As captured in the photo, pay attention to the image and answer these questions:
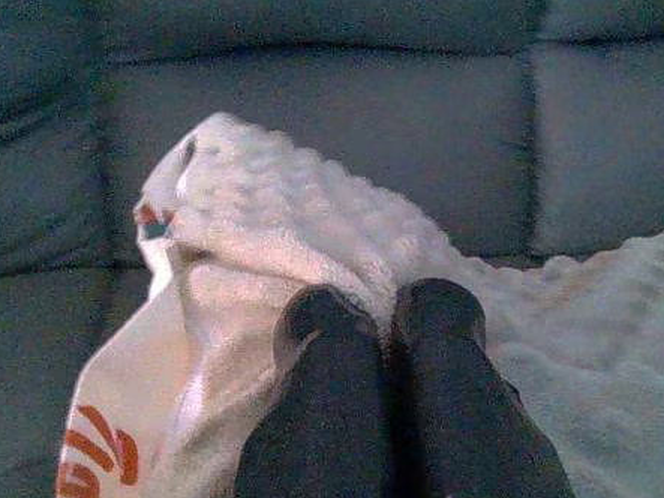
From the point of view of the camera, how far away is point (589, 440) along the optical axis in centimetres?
9.2

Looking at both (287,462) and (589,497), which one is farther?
(589,497)

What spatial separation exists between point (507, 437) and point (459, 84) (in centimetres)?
77.2

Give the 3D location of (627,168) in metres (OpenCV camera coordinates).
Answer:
(0.394, -0.107, 0.816)

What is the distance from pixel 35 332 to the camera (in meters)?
0.633

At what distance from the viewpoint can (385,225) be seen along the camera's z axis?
5.32 inches

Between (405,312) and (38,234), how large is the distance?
2.367 ft

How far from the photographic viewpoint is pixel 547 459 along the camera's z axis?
62 millimetres

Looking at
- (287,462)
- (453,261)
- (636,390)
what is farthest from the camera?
(453,261)

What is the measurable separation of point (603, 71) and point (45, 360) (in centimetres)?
75.9

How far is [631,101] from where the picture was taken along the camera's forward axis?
0.814m

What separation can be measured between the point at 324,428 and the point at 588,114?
2.771ft

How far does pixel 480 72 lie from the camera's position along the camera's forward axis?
793mm

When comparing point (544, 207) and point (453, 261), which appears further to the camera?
point (544, 207)

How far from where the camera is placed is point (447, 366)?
0.072 m

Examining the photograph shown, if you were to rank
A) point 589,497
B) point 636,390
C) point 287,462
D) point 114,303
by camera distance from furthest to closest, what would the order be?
point 114,303, point 636,390, point 589,497, point 287,462

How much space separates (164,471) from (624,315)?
10.7 cm

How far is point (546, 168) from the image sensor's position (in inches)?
32.27

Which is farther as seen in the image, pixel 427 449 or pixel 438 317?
pixel 438 317

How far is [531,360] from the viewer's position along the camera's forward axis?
11.0cm

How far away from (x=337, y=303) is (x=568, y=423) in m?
0.041

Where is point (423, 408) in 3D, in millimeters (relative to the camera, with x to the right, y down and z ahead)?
(10, 18, 66)

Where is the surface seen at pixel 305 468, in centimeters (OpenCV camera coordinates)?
(-0.3, 2.2, 5.9)
